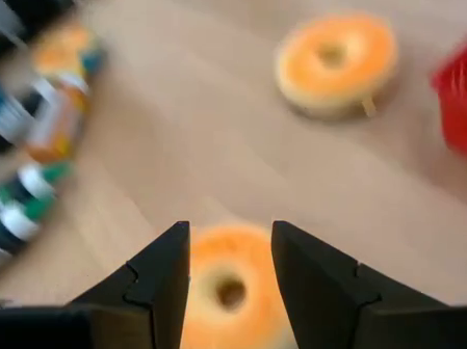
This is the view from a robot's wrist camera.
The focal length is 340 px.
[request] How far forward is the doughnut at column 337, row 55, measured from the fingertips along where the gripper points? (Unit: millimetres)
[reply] 155 mm from the fingertips.
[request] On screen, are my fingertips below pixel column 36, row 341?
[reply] No.
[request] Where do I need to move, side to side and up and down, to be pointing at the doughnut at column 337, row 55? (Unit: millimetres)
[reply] Shift 83 mm to the right and 53 mm up.
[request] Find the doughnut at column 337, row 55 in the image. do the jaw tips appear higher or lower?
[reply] The jaw tips are lower in the image.
